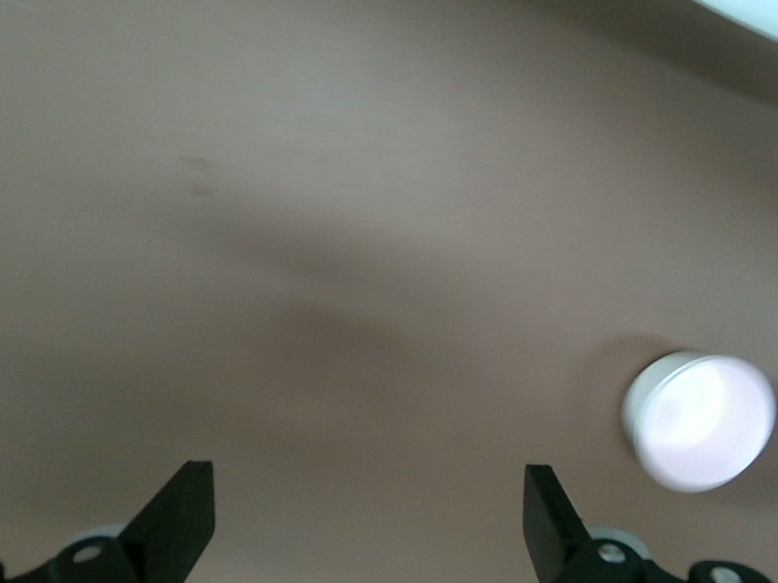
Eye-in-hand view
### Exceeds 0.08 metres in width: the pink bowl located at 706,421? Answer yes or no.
Yes

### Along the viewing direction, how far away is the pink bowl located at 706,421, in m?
0.493 metres

